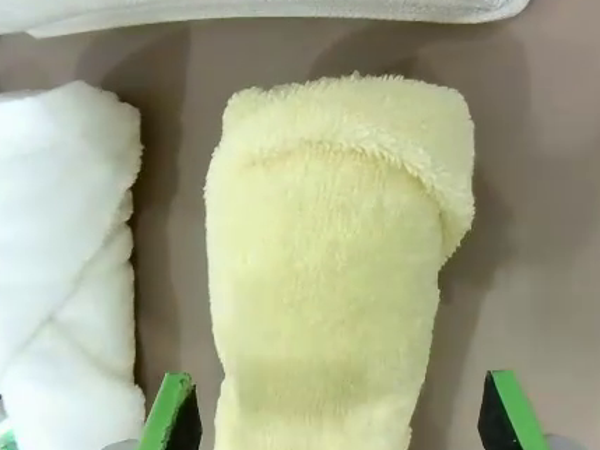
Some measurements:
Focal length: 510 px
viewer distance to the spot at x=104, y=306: 22 cm
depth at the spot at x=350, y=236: 13 cm
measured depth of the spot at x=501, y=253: 17 cm
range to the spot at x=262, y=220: 13 cm
